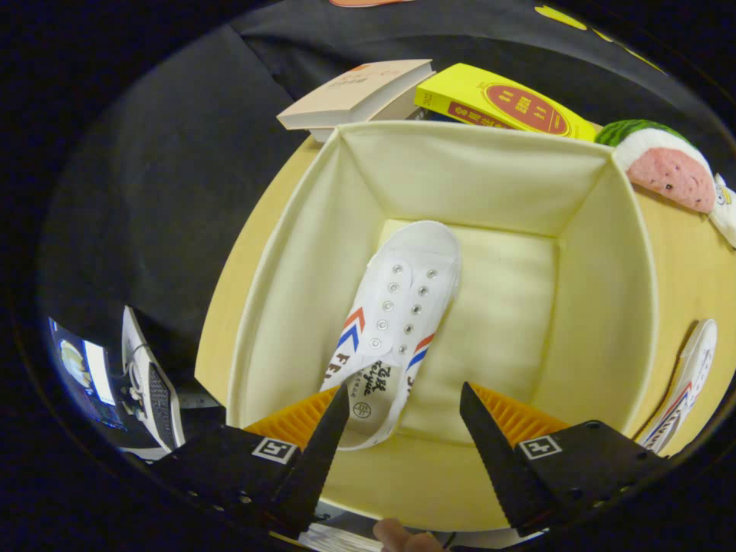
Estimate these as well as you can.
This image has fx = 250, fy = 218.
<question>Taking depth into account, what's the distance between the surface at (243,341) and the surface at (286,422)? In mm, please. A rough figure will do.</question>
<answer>52</answer>
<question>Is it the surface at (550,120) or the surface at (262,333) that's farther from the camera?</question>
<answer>surface at (550,120)</answer>
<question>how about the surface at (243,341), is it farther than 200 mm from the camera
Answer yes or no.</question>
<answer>no</answer>
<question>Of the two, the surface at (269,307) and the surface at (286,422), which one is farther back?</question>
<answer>surface at (269,307)</answer>
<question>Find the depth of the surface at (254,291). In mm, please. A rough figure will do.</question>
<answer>122</answer>
